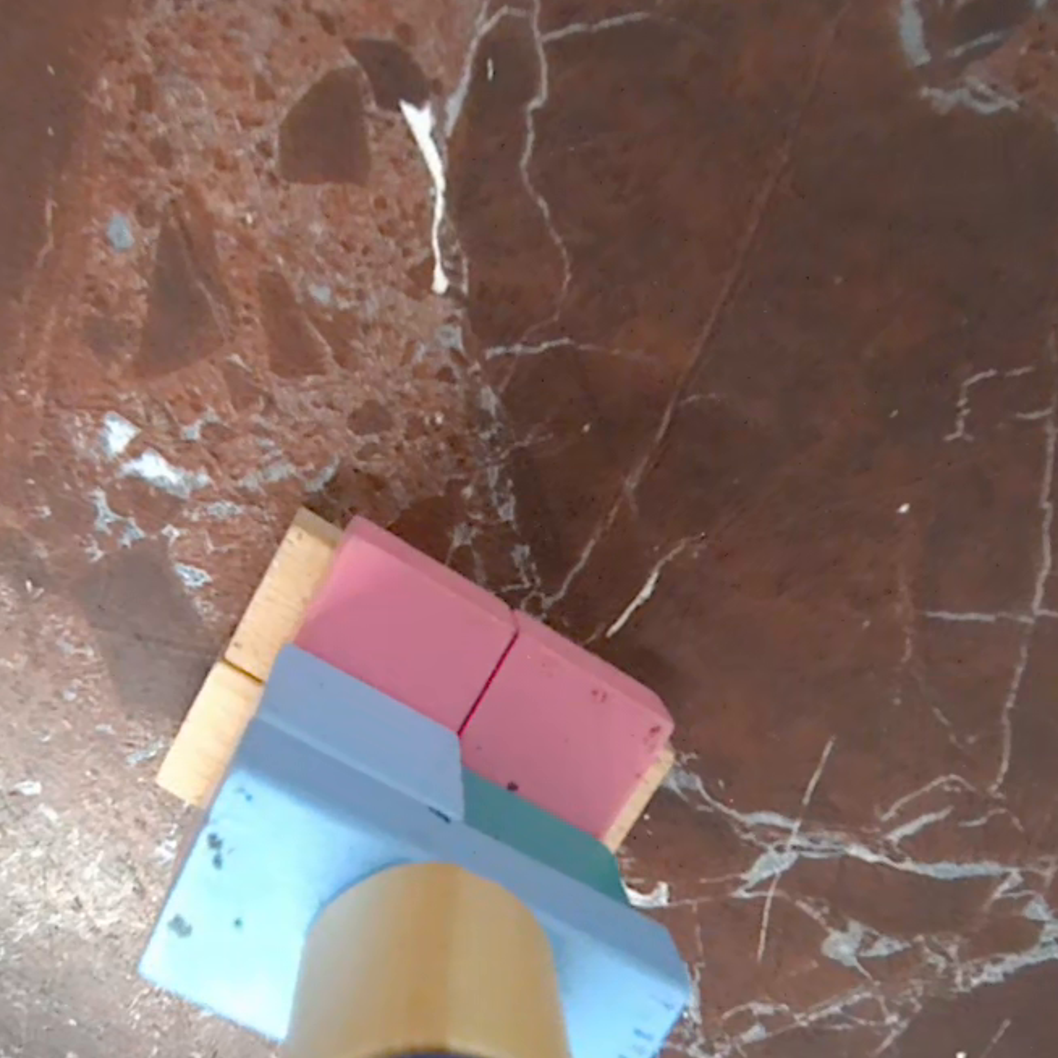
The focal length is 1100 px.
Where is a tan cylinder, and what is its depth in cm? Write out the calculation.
Pixel: (424, 956)
Opposite edges: (289, 1026), (555, 981)
Span in pixels = √((555 − 289)² + (1026 − 981)²) = 270 px
True span ≈ 2.8 cm
Depth = focal length × true span ÷ span in pixels = 1100 × 2.8 ÷ 270 = 11.4 cm
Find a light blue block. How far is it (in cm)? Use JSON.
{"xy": [317, 816], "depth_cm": 12.4}
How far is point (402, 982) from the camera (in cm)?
10.6
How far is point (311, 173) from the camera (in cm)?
17.4
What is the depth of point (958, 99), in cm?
17.2
